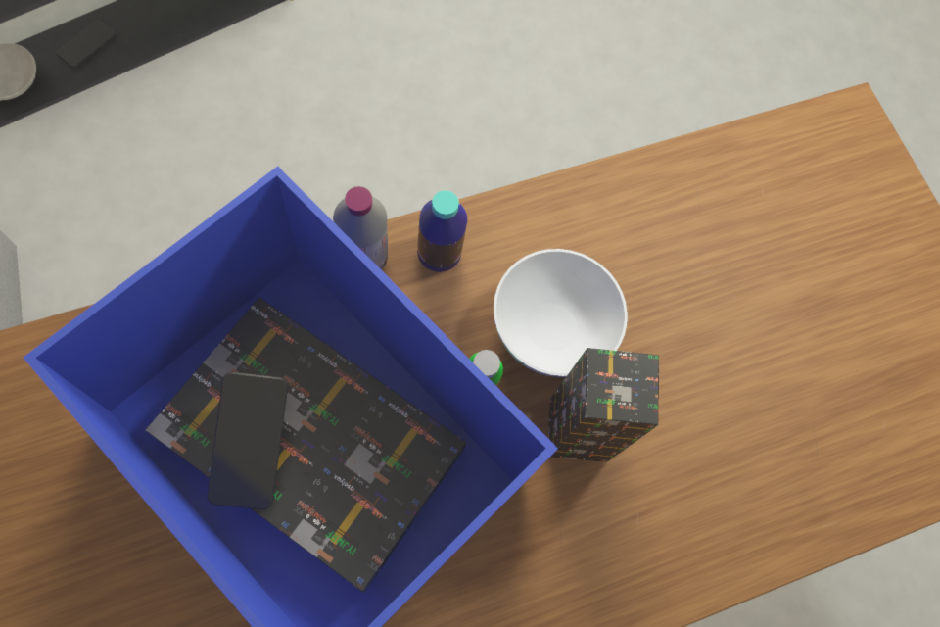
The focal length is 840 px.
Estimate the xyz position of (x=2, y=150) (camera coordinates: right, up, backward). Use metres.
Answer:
(-1.125, 0.392, -2.024)

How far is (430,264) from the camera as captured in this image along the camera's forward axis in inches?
41.54

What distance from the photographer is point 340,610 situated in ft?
3.033

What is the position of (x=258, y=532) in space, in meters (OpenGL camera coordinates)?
(-0.237, -0.246, -0.945)

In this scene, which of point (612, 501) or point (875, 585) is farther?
point (875, 585)

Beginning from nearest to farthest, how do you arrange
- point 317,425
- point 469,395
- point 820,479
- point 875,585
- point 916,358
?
1. point 469,395
2. point 317,425
3. point 820,479
4. point 916,358
5. point 875,585

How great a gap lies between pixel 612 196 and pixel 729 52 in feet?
4.599

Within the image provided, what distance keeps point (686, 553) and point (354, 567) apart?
1.266 ft

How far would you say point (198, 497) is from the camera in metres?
0.952

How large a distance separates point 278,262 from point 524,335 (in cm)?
31.4

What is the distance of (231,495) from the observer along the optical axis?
2.912ft

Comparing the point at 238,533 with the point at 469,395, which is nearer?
the point at 469,395

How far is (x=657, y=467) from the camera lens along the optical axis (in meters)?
1.012

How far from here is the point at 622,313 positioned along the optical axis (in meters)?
1.013

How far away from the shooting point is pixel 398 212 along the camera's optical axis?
205.8cm

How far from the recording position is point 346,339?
103.0 centimetres

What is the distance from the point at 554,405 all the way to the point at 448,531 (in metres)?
0.190
